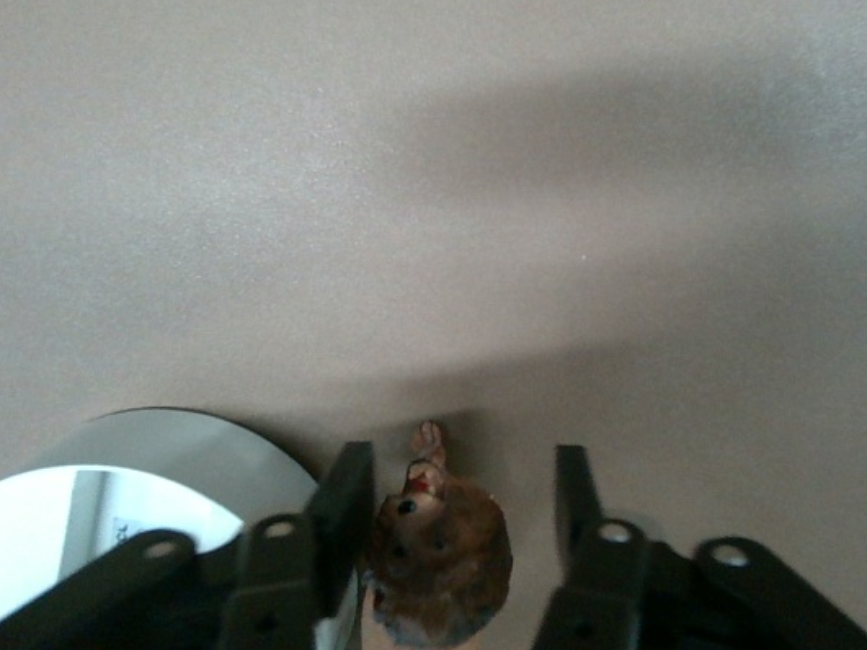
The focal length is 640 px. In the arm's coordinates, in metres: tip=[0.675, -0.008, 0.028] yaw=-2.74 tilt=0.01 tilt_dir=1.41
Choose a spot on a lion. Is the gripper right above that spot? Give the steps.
Lion: pixel (443, 562)
Spot straight below the gripper: (463, 504)
Gap right in the picture: about -0.003 m
Gap up in the picture: about 0.001 m
Picture right, in the arm's axes = (cos(yaw), sin(yaw)) = (cos(-2.74), sin(-2.74)) = (-0.920, -0.391)
Picture up, in the arm's axes = (-sin(yaw), cos(yaw)) = (0.391, -0.920)
Move = gap right * picture right + gap up * picture up = -0.003 * (-0.920, -0.391) + 0.001 * (0.391, -0.920) = (0.003, 0.000) m
Goal = tip + move = (0.675, -0.008) + (0.003, 0.000) = (0.678, -0.008) m
Length of the move = sqrt(0.003^2 + 0.000^2) = 0.003 m
Lined up (within 0.02 m)? 0.003 < 0.02, so yes
